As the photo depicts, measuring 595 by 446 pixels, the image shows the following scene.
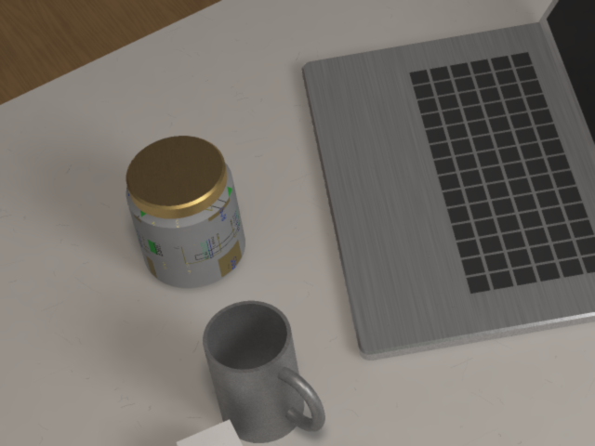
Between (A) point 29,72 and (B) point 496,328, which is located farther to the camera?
(A) point 29,72

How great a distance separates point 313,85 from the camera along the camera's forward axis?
52.65 inches

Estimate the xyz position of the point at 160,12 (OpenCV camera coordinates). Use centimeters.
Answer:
(-22.5, -34.5, 237.8)

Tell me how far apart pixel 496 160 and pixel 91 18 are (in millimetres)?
1277

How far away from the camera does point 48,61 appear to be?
2328mm

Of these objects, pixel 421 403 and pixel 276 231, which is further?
pixel 276 231

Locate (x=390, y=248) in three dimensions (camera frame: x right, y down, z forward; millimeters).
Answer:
(77, 21, 1201)

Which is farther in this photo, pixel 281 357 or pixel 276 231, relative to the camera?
pixel 276 231

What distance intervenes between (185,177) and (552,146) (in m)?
0.328

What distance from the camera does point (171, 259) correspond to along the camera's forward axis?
117.8cm

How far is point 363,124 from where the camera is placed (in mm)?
1299

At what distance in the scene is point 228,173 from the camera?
1.175 meters

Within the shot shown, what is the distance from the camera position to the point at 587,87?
126.7 centimetres

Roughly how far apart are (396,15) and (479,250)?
1.038ft

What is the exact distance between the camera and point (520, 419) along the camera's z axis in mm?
1094

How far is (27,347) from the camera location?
118.9cm

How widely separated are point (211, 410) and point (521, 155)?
1.159 ft

